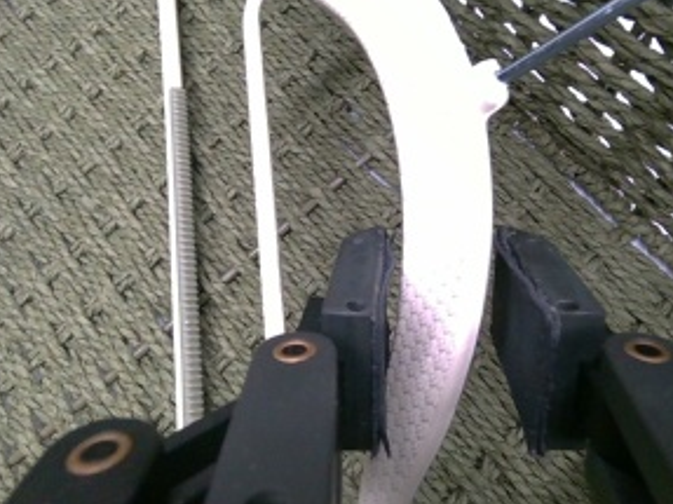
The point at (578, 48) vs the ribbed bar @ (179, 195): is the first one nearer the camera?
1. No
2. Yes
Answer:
2. Yes
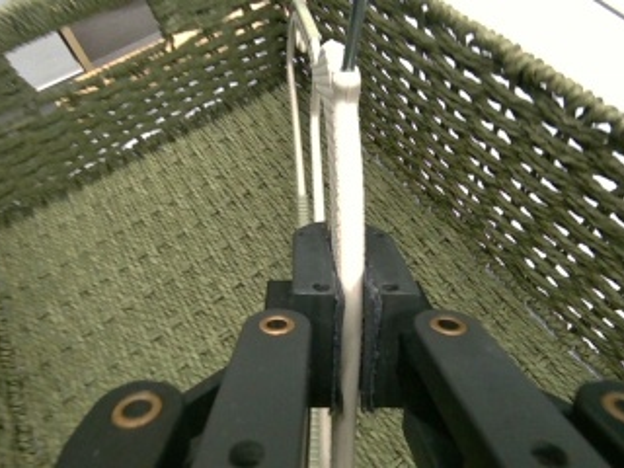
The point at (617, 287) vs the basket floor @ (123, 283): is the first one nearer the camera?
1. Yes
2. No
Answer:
1. Yes
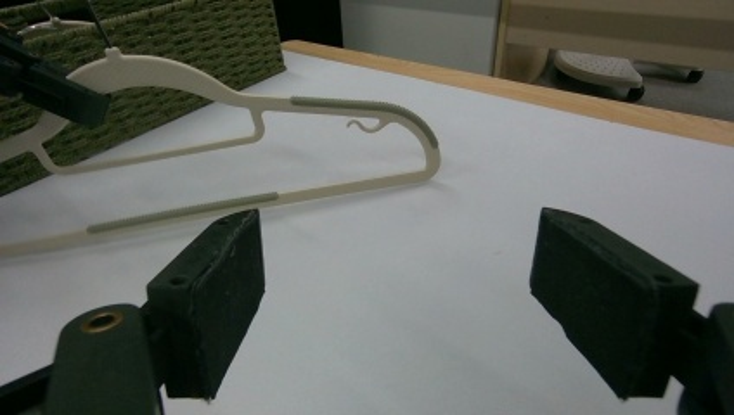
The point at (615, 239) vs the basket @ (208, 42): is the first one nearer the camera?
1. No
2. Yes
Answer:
2. Yes
